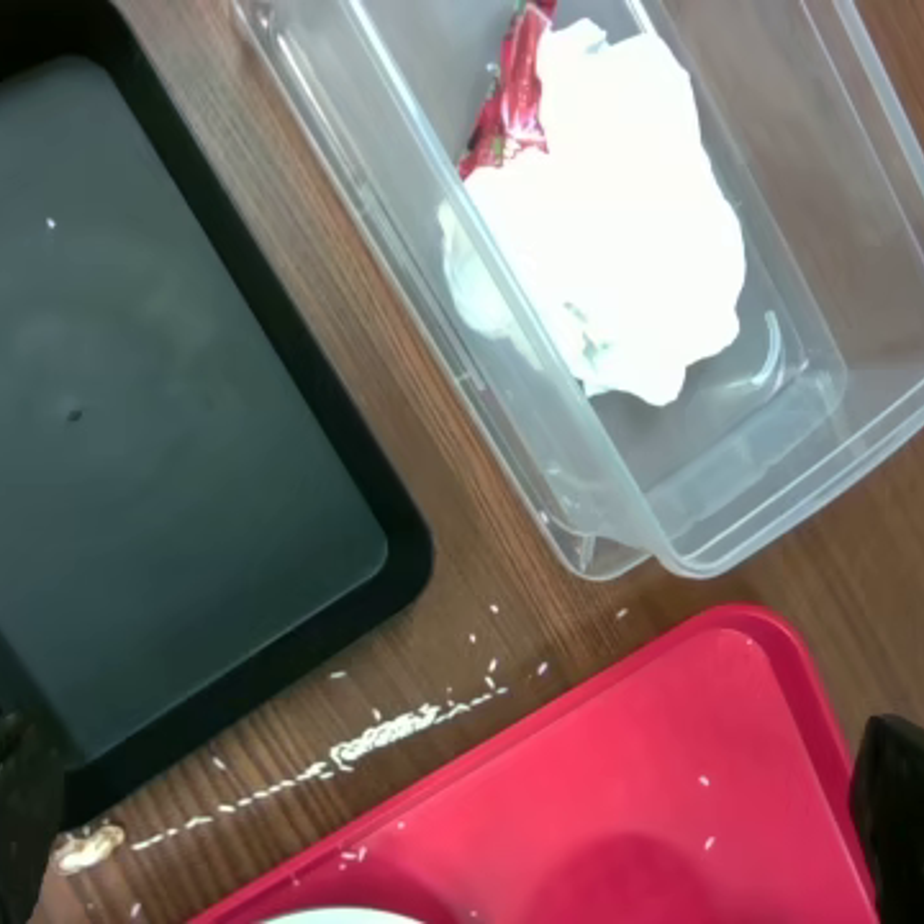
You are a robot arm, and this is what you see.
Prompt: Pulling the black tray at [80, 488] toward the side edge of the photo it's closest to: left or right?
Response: Left

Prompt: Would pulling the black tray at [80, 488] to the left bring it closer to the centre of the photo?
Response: No

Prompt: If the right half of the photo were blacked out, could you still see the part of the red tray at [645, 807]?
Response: No

